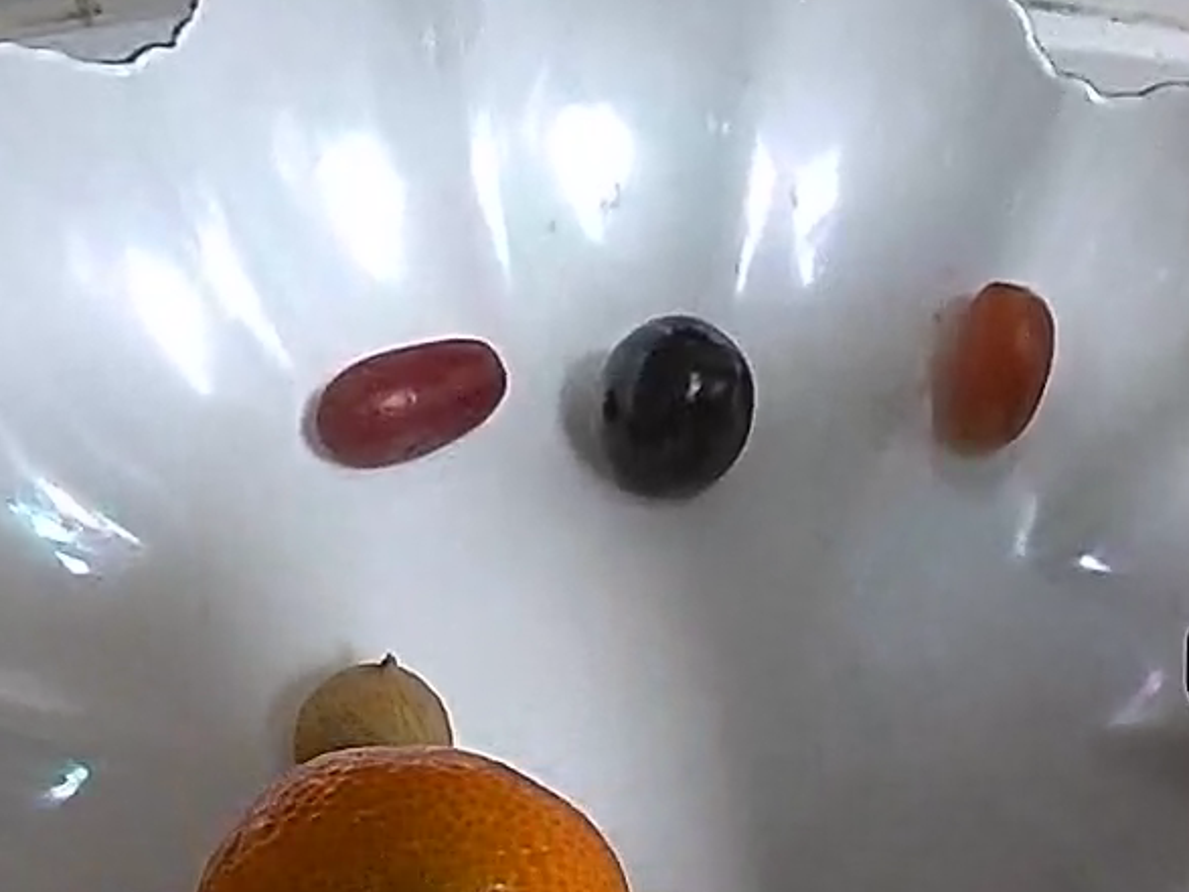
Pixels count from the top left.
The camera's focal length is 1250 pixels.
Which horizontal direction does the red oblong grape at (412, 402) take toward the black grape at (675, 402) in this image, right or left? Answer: Right
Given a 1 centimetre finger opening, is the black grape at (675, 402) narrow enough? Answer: No
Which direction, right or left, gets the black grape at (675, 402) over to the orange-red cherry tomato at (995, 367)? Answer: Right
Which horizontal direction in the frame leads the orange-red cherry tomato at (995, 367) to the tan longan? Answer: Left
